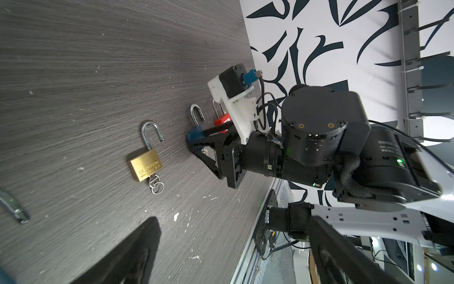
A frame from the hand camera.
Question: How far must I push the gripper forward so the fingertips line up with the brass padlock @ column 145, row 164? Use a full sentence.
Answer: The forward distance from the fingertips along the gripper's axis to the brass padlock @ column 145, row 164 is 4.1 in.

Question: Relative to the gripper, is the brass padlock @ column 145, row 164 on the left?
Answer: yep

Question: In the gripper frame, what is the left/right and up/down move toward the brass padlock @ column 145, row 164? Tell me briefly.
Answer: The gripper should go 4.2 in left and 1.2 in down.

